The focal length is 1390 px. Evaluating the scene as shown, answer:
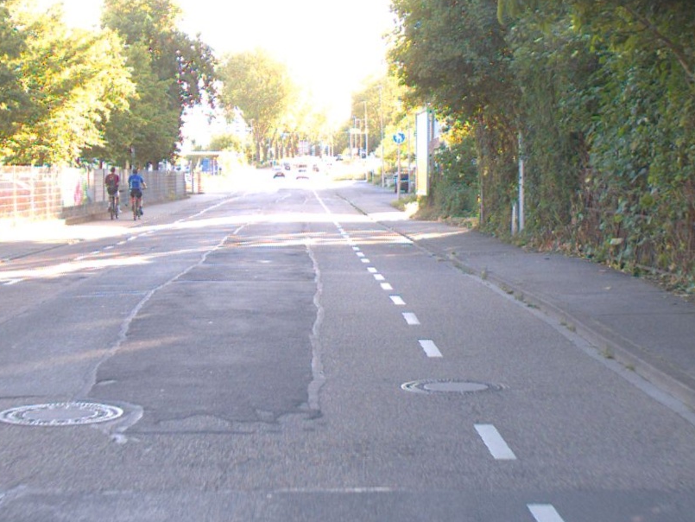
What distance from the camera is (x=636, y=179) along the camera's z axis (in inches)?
760

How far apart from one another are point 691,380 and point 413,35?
1879 centimetres

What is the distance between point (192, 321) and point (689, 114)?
244 inches

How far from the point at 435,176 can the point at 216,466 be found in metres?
39.7

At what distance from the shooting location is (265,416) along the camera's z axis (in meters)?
8.55

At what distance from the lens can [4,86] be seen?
102 ft

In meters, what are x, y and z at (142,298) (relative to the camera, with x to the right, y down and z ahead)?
(-2.35, 0.41, 16.04)

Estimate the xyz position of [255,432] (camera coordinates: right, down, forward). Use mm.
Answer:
(-524, 925, 7980)

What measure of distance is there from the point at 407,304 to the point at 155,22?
66.6 meters

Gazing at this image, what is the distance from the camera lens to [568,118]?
22741 millimetres

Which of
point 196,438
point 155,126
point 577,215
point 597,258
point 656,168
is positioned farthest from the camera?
point 155,126

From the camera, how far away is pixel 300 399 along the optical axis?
29.7ft

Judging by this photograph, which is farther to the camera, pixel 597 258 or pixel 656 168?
pixel 597 258

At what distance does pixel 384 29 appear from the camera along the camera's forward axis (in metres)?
30.3

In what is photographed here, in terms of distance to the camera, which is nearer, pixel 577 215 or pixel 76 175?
pixel 577 215

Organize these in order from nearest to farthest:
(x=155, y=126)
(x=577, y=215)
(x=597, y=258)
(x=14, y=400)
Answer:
(x=14, y=400) < (x=597, y=258) < (x=577, y=215) < (x=155, y=126)

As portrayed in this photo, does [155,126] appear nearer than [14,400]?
No

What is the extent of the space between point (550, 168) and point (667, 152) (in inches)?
270

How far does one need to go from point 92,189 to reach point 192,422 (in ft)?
147

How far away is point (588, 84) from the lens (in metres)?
22.1

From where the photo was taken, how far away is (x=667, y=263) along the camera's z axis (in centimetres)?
1703

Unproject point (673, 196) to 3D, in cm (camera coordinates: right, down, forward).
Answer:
(393, -74, 1674)

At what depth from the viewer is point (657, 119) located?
738 inches
